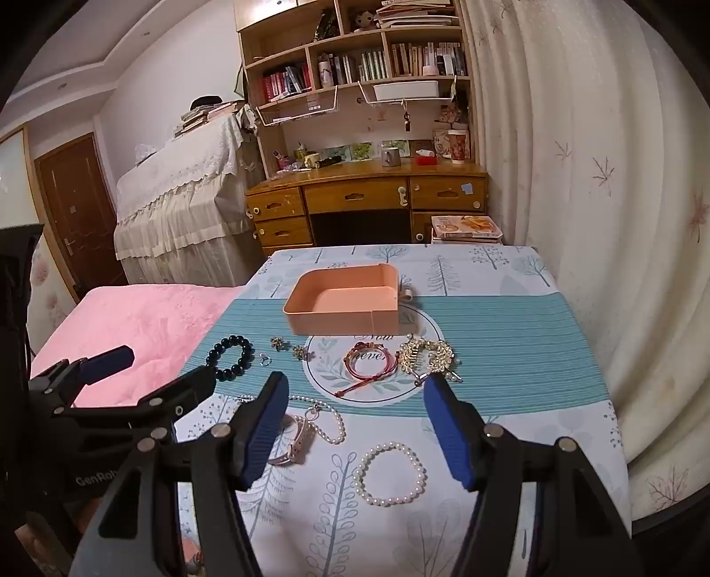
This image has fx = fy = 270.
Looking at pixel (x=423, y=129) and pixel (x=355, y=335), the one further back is pixel (x=423, y=129).
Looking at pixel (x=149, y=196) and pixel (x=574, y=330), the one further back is pixel (x=149, y=196).
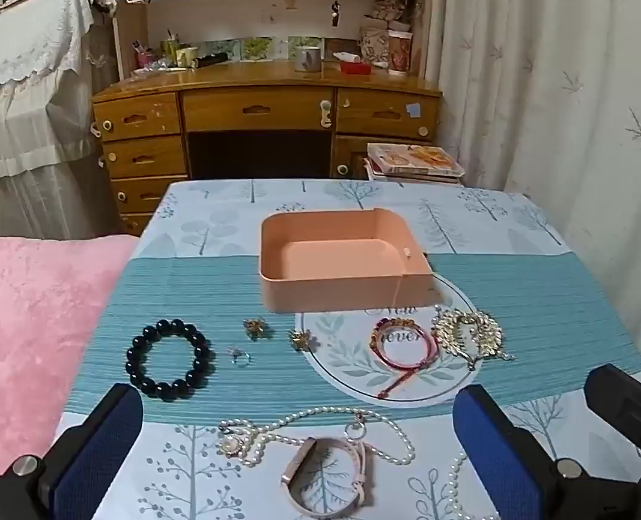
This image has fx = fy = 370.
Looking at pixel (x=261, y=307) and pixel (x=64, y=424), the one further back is pixel (x=261, y=307).
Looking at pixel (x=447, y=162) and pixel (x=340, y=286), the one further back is pixel (x=447, y=162).
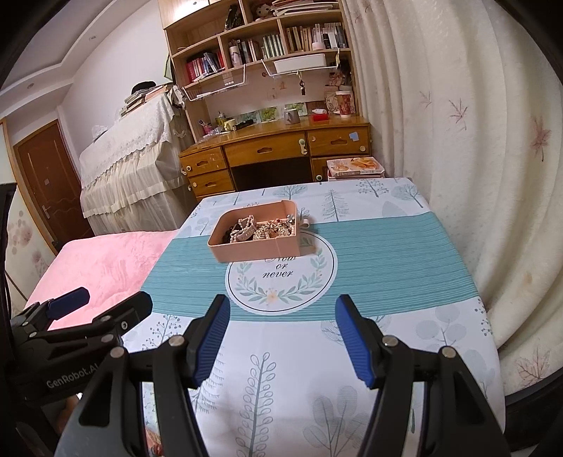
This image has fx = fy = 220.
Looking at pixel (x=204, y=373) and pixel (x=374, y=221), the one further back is pixel (x=374, y=221).
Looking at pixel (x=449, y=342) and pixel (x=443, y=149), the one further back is pixel (x=443, y=149).
